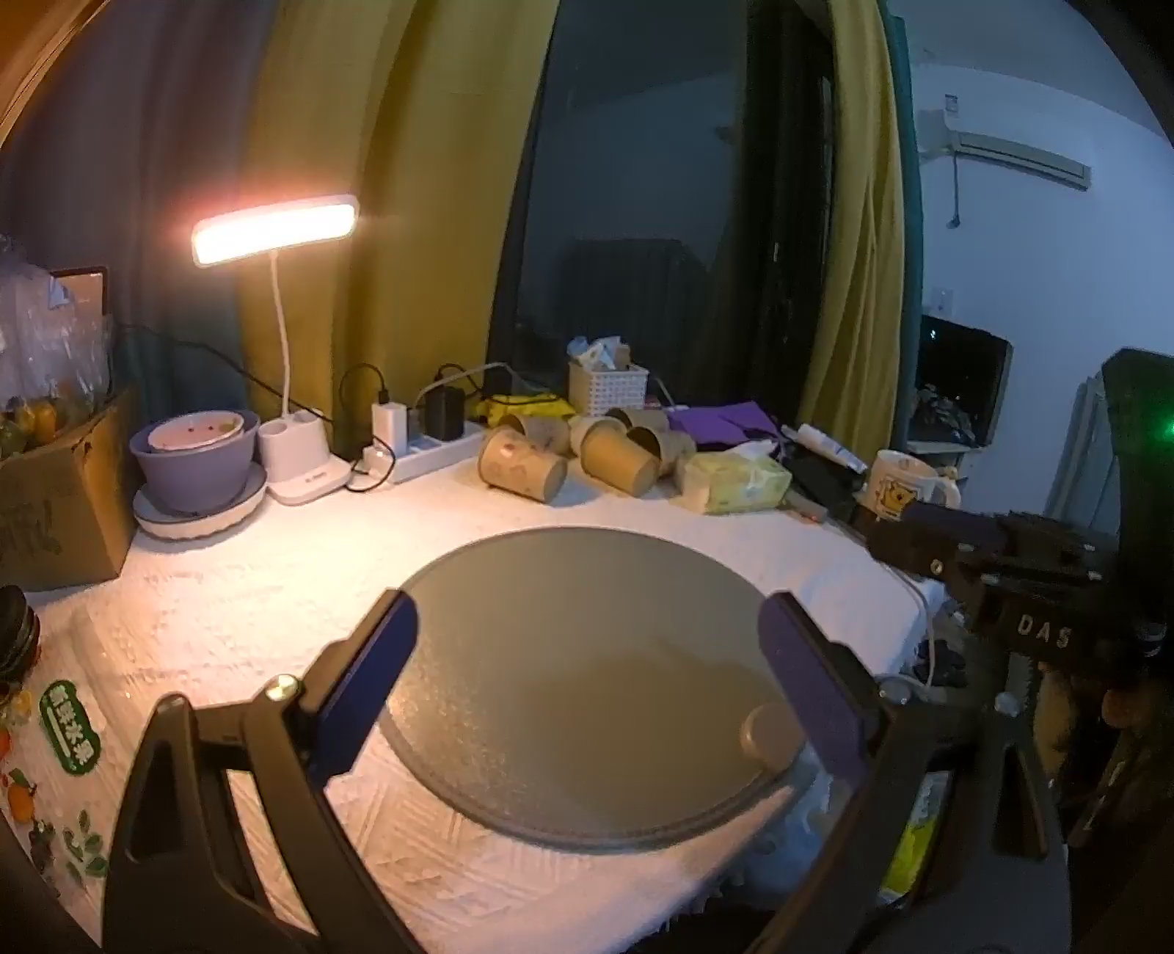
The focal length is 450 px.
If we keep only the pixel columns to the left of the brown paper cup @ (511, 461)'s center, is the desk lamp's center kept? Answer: yes
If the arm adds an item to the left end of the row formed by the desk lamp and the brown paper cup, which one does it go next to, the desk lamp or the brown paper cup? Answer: the desk lamp
